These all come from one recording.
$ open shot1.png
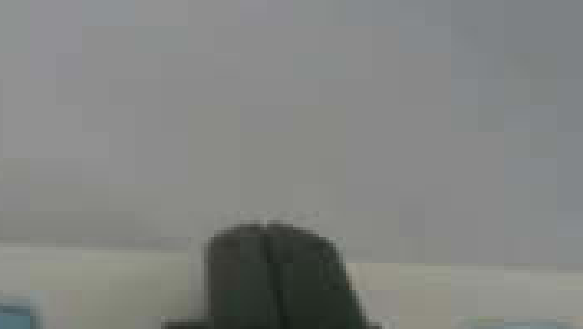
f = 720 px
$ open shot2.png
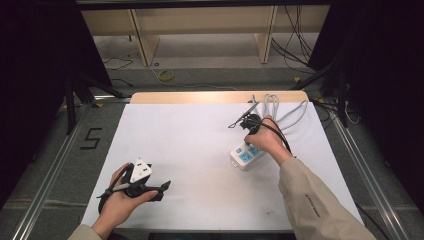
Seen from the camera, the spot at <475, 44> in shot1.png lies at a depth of 16 centimetres.
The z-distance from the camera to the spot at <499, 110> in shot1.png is 15 centimetres.
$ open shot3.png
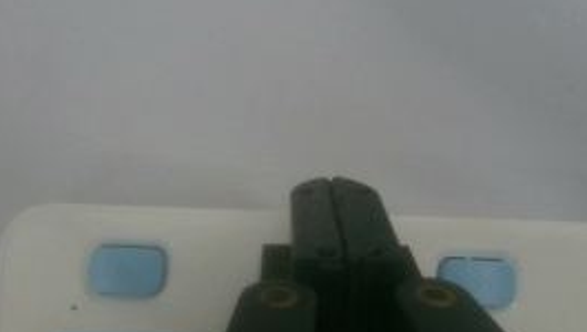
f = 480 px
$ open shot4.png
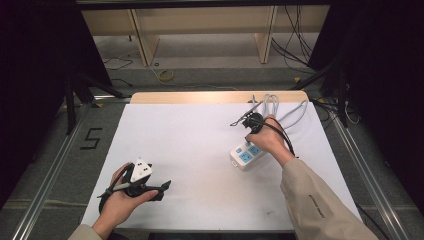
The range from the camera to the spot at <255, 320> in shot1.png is 8 centimetres.
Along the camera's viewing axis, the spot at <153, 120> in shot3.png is 15 centimetres out.
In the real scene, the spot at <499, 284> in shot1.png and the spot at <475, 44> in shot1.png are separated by 6 centimetres, point to point.
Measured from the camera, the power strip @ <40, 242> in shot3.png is 12 centimetres away.
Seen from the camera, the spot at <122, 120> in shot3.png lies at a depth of 15 centimetres.
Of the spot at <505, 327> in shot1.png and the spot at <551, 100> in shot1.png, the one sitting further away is the spot at <551, 100> in shot1.png.
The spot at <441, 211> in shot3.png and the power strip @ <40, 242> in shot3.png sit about 11 centimetres from each other.
